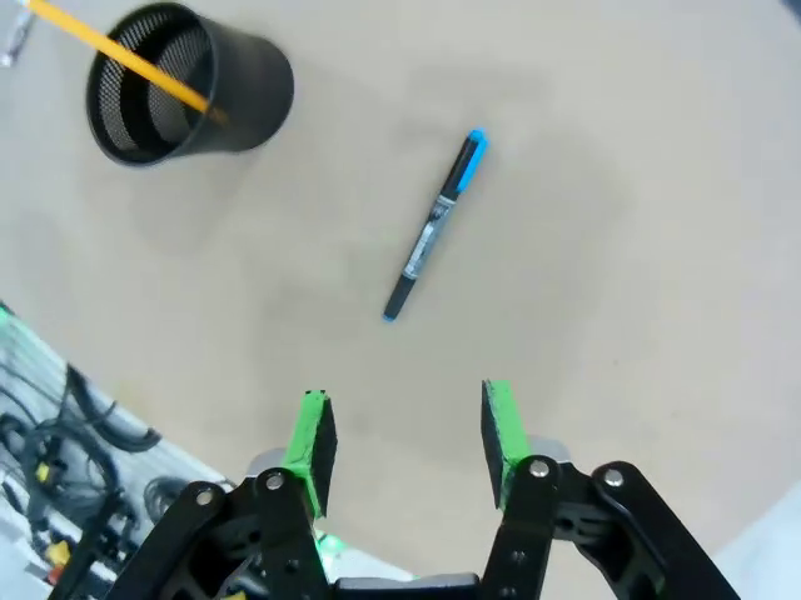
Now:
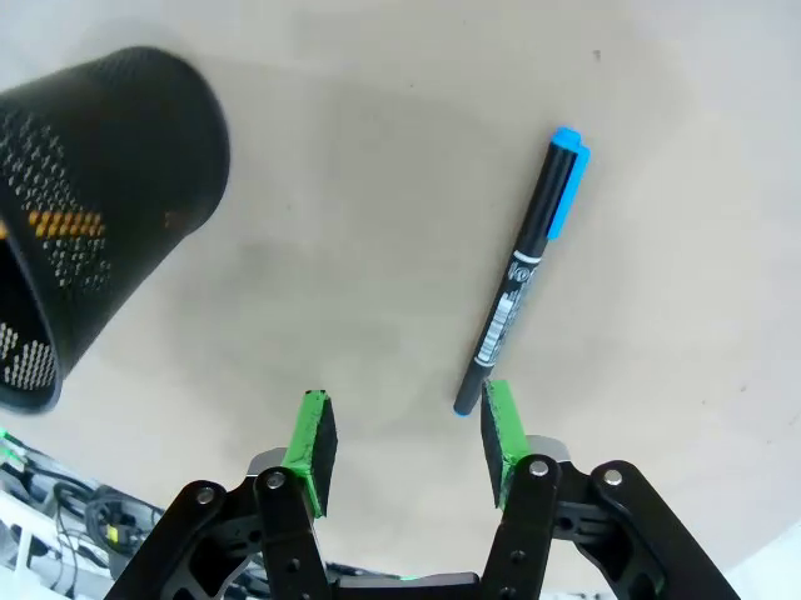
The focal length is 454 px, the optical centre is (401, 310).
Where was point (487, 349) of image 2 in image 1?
[412, 262]
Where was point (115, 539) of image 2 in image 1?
[44, 478]
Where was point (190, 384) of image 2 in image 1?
[202, 264]
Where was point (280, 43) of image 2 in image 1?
[338, 56]
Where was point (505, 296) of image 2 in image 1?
[428, 225]
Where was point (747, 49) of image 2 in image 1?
[602, 99]
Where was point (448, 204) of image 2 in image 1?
[404, 163]
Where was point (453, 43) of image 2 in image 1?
[425, 75]
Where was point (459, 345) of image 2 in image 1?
[392, 260]
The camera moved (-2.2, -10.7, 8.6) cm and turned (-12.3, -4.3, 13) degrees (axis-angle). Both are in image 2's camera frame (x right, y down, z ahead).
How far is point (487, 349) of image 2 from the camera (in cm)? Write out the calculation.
In image 1: (412, 262)
Lens distortion: small
Without the rotation = (412, 262) rotated by (12.3, 4.3, -13) degrees = (424, 155)
Shift in y = 155 − 349 = -194 px
Pixels from centre = 155 − 310 = -155 px
Depth = (focal length × move down − pixels from centre × move ahead) ÷ shift = (454 × (-10.7) − (-155) × 8.6) ÷ (-194) = (-4857.8 − (-1333)) ÷ (-194) = -3524.8 ÷ (-194) = 18.2 cm
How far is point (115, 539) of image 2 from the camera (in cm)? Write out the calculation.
In image 1: (44, 478)
Lens distortion: too large to triangulate
Depth ≈ 60.8 cm
